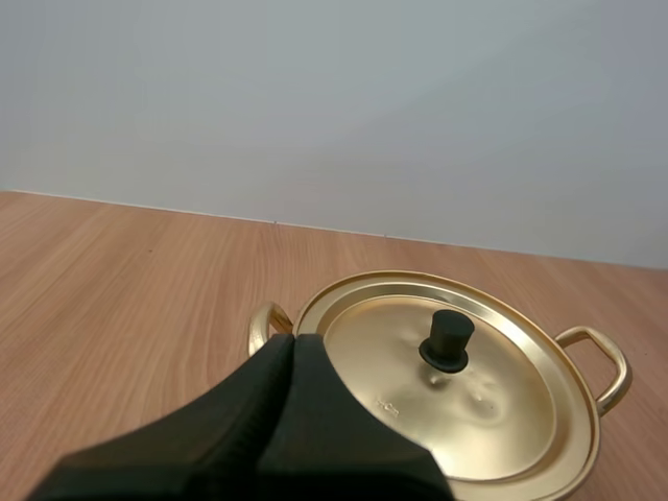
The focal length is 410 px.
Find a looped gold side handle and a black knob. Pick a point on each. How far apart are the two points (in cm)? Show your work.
Looped gold side handle: at (611, 397), depth ≈ 21.8 cm
Black knob: at (442, 350), depth ≈ 21.7 cm
Difference in the image plane ≈ 9.6 cm
Depth difference = 21.8 − 21.7 = 0.1 cm
Distance = √(difference in the image plane² + depth difference²) = √(9.6² + 0.1²) = 9.6 cm
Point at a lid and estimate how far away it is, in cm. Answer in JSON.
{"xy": [495, 401], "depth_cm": 20.9}
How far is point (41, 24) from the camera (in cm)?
37.4
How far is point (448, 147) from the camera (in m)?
0.459
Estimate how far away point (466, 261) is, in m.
0.496
